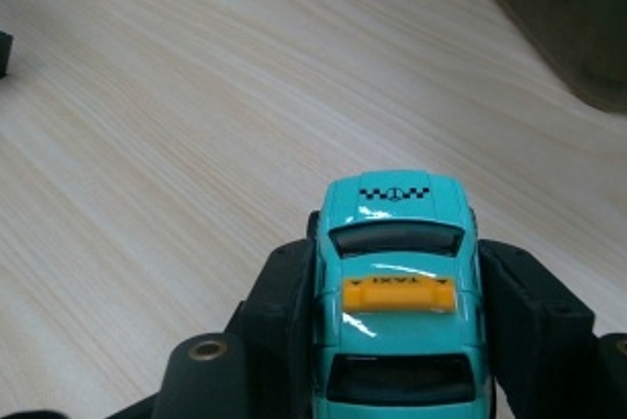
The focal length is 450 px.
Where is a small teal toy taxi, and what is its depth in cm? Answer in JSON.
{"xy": [397, 315], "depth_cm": 8.1}
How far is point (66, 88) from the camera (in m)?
0.209
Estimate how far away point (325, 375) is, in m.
0.080
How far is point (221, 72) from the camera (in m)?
0.209
